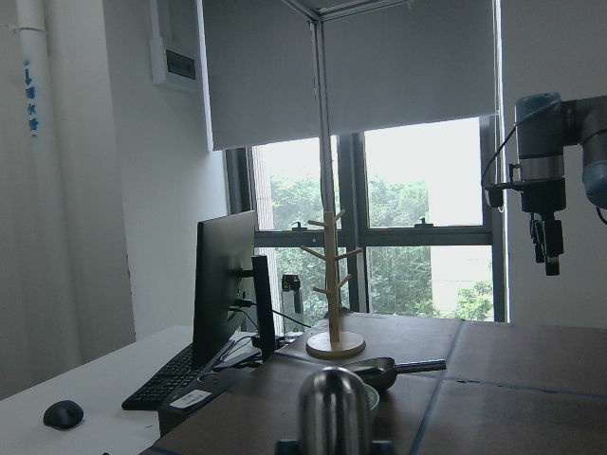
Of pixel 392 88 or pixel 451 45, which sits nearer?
pixel 451 45

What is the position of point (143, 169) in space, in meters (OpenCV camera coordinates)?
(-0.877, -0.333, 2.414)

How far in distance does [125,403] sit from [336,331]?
0.547 metres

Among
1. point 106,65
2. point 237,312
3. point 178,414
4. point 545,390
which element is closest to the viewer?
point 545,390

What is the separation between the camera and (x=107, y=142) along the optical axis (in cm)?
224.6

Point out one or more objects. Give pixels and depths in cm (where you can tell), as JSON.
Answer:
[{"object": "monitor", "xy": [226, 276], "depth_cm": 108.2}, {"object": "window", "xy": [427, 217]}]

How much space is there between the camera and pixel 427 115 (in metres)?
2.457

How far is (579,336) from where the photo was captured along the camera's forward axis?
3.510ft

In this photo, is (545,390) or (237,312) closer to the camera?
(545,390)

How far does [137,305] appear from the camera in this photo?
233.7cm

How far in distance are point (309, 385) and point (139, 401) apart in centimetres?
105.8

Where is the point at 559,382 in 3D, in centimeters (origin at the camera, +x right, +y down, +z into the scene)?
(48.7, 29.1, 83.9)

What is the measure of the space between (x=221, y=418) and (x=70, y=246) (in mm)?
1979

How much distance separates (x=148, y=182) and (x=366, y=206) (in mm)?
1349

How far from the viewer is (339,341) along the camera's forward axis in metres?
1.120

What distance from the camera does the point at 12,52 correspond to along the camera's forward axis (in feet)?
7.528

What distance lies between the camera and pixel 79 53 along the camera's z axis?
2.249 metres

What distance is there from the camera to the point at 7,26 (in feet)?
7.379
